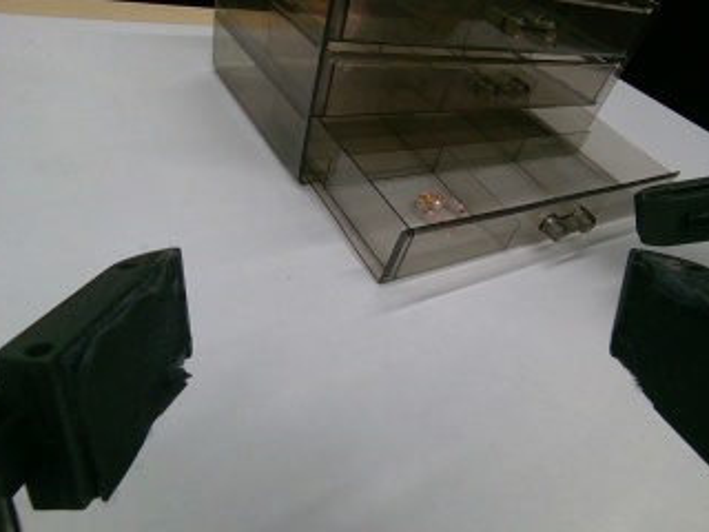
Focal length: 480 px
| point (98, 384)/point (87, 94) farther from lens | Point (87, 94) |
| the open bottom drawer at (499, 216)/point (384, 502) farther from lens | The open bottom drawer at (499, 216) |
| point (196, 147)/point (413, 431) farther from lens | Point (196, 147) |
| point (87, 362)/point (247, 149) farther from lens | Point (247, 149) |
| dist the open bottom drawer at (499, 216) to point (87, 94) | 223 millimetres |
